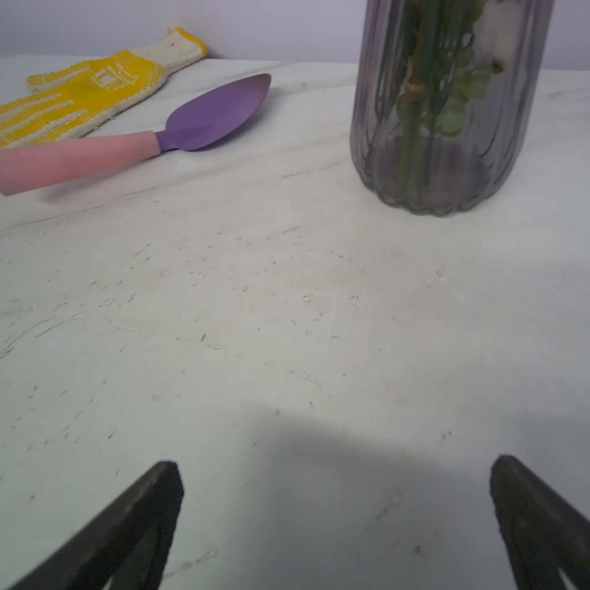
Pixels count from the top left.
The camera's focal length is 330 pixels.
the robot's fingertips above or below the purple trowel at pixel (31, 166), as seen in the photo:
below
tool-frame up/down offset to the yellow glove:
101 mm up
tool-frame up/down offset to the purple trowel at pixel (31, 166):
58 mm up
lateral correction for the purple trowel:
left
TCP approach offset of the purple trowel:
156 mm
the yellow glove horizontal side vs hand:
left
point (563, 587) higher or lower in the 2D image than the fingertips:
lower
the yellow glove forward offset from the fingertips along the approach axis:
306 mm
